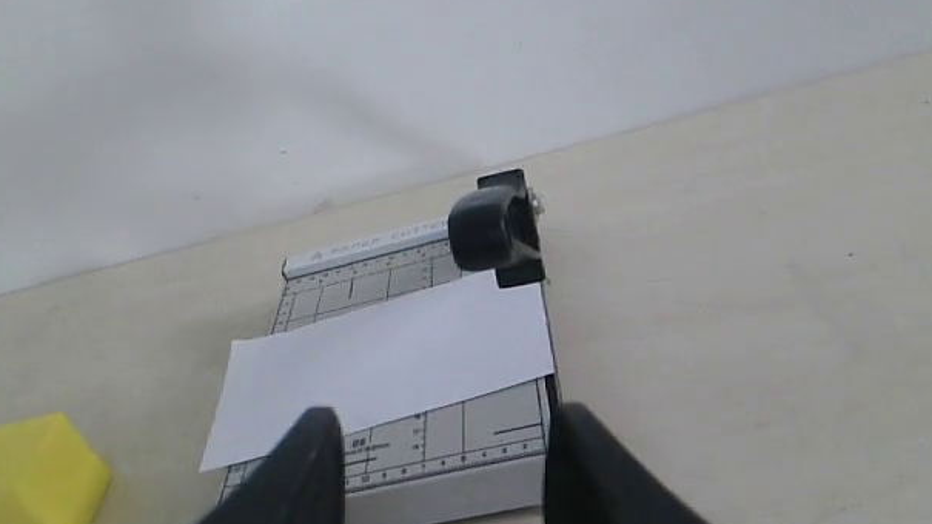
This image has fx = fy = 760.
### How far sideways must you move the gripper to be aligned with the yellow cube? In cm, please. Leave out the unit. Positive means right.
-23.2

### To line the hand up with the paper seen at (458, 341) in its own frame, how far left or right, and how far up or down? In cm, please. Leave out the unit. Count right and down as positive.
1.0, 13.0

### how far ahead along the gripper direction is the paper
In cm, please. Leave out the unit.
29.5

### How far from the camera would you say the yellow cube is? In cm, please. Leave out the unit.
43.7

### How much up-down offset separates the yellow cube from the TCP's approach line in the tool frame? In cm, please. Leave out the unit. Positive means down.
20.2

